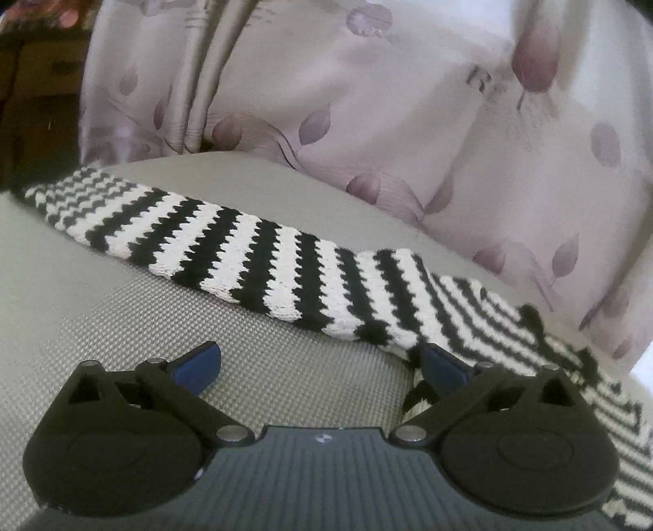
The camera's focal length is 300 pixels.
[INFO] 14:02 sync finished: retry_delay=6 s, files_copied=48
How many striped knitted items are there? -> There is one striped knitted item.
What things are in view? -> A striped knitted item on a pale cushioned surface, a curtain with a leaf pattern, a dark brown wooden item in the corner and the gripper's jaws.
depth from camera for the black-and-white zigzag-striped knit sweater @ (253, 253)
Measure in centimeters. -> 27.6
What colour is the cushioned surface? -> Pale grey-beige
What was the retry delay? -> The retry delay was 6 s.
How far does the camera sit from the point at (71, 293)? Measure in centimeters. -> 17.0
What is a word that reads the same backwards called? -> A palindrome
